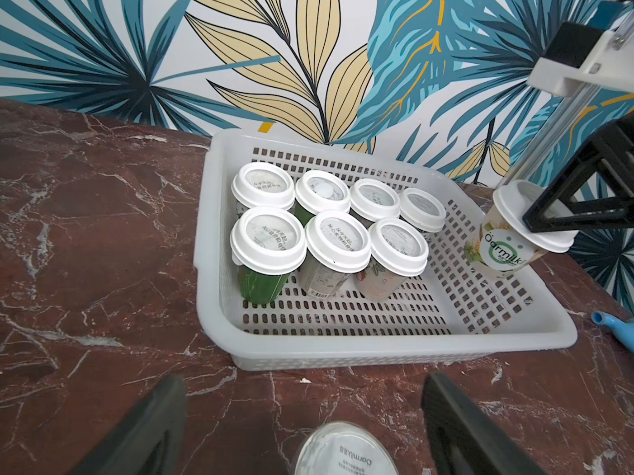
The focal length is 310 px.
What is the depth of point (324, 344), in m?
0.20
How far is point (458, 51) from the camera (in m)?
0.59
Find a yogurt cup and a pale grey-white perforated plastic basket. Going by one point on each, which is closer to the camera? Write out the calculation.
Yogurt cup: at (268, 242), depth ~ 28.5 cm
Pale grey-white perforated plastic basket: at (455, 315), depth ~ 38.6 cm
Compare the depths: 28.5 < 38.6
Answer: yogurt cup
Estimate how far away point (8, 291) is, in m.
0.26
